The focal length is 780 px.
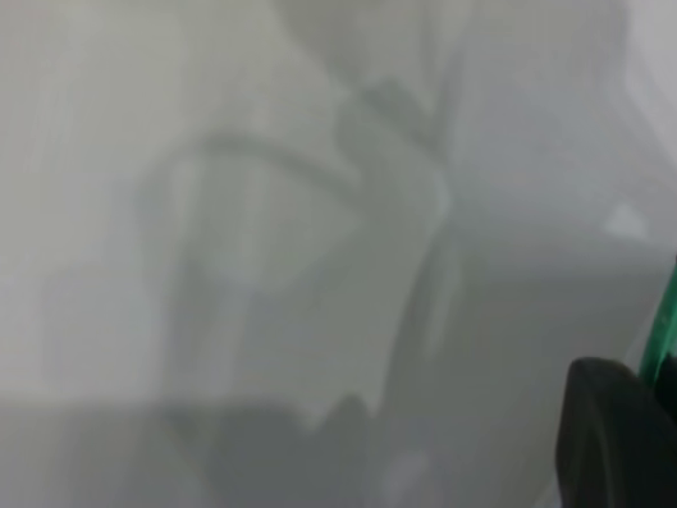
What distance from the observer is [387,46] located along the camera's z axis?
0.240 meters

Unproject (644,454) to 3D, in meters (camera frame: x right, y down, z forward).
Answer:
(0.038, 0.025, 0.099)

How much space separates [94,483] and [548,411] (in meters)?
0.118

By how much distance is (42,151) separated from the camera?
7.84 inches

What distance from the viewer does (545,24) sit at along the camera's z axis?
0.852ft

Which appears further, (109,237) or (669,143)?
(669,143)

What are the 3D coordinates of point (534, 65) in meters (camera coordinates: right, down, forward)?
(0.063, -0.061, 0.254)

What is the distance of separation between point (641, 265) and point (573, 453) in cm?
13.7

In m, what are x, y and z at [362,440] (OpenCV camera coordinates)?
(0.006, 0.048, 0.202)

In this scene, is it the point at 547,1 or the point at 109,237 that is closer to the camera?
the point at 109,237

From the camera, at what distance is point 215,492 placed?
0.188 meters

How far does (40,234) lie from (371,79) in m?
0.104

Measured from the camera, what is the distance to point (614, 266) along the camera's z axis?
0.238 m

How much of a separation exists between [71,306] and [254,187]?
0.186 ft

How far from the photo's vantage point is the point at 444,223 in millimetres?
227

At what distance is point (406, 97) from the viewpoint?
236 millimetres

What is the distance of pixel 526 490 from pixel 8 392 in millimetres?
131

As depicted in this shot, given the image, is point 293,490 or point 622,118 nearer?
point 293,490

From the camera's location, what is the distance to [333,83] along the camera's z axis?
9.07 inches

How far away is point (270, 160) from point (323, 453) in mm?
80

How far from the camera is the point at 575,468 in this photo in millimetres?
118
